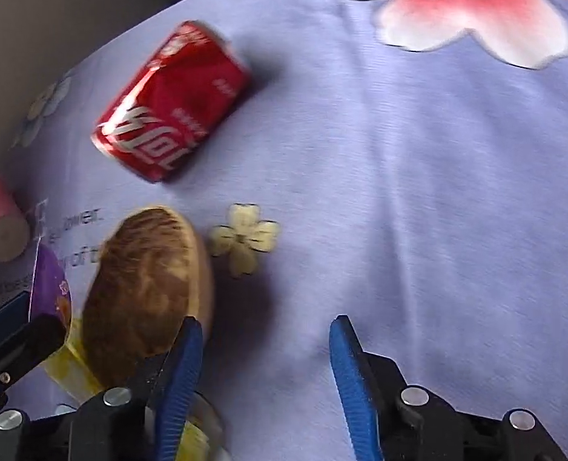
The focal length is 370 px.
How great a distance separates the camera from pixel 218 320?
0.19m

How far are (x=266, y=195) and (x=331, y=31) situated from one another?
114mm

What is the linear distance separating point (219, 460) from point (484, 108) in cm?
22.0

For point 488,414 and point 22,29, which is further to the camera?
point 22,29

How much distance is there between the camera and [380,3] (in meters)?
0.20

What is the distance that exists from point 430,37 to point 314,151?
0.306 ft

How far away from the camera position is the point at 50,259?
0.515 ft

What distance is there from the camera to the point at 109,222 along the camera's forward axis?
243 mm

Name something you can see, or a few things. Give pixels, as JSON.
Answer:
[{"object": "bowl", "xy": [144, 292]}]

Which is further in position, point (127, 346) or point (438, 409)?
point (127, 346)

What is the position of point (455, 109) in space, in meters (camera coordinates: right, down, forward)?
(0.084, -0.059, 0.160)

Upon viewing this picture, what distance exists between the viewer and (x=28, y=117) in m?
0.38

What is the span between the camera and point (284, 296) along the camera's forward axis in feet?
0.58

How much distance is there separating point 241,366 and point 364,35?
197 mm

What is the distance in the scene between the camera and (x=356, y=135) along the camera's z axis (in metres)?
0.18

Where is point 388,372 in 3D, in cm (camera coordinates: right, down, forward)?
(2.8, 3.7, 9.0)

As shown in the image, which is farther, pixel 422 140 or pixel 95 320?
pixel 95 320

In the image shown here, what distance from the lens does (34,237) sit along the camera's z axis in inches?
11.58
